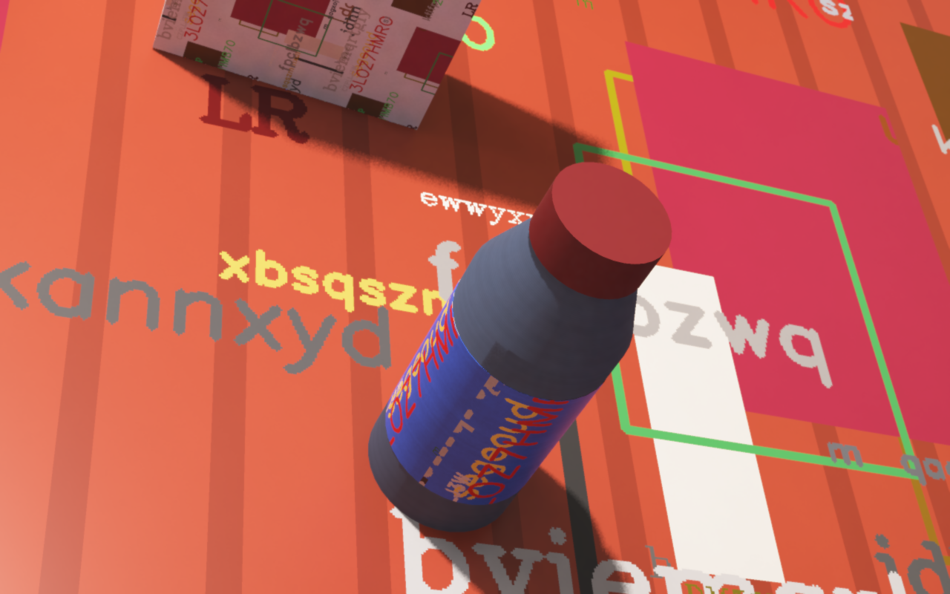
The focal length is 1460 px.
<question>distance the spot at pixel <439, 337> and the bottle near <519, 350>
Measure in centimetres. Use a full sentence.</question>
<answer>The real-world distance between the spot at pixel <439, 337> and the bottle near <519, 350> is approximately 2.9 cm.</answer>
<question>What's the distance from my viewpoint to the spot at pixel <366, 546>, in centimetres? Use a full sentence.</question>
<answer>Looking through the camera, the spot at pixel <366, 546> is about 38.2 cm away.</answer>
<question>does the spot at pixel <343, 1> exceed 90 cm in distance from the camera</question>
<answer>No.</answer>
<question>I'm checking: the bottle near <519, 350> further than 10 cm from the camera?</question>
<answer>Yes.</answer>
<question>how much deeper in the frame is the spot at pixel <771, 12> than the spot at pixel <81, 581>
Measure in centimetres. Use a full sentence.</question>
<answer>Measured from the camera, the spot at pixel <771, 12> sits behind the spot at pixel <81, 581> by 27.3 cm.</answer>
